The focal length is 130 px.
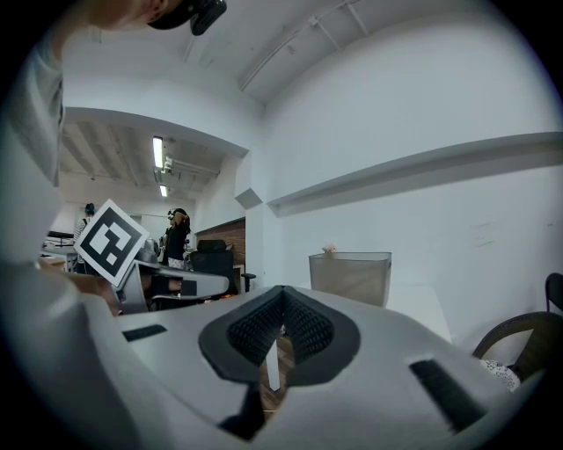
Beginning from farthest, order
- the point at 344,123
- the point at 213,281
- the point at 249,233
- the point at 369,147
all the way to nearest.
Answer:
the point at 249,233
the point at 344,123
the point at 369,147
the point at 213,281

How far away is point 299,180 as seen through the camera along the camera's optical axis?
1.070 meters

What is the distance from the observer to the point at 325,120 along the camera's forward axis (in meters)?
0.901

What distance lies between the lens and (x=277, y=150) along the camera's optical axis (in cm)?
132.0

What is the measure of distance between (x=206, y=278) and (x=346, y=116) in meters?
1.205

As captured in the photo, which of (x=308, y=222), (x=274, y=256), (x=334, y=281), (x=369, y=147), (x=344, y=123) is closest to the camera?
(x=334, y=281)

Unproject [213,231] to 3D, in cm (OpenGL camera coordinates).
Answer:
(-186.3, -26.0, -335.5)

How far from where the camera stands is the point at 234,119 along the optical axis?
4.392 feet

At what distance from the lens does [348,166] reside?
76.9cm

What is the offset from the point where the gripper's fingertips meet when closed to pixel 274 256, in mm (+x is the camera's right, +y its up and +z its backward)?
(-77, -301, -1238)

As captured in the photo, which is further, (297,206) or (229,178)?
(229,178)

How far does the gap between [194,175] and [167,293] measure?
180.89 inches

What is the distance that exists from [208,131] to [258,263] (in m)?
1.498

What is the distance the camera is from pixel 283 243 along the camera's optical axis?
1.370 metres

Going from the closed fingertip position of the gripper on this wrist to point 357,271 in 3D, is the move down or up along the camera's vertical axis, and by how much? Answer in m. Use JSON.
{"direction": "down", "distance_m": 0.139}

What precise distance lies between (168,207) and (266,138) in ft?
18.625

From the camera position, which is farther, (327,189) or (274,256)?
(274,256)

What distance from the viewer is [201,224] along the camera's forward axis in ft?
13.013

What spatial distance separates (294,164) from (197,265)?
4.744 ft

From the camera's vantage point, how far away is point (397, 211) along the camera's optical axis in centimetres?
66.8

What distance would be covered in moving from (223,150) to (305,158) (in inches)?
41.73

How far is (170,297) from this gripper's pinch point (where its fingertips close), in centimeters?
12.5

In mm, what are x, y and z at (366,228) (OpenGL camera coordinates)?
(566, -47, -805)

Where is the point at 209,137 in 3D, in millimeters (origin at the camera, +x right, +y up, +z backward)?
(-784, 917, -1192)

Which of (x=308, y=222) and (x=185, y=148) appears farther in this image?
(x=185, y=148)

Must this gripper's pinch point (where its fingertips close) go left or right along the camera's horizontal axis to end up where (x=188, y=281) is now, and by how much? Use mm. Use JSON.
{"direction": "left", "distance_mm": 101}

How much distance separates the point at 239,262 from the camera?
6.968 ft
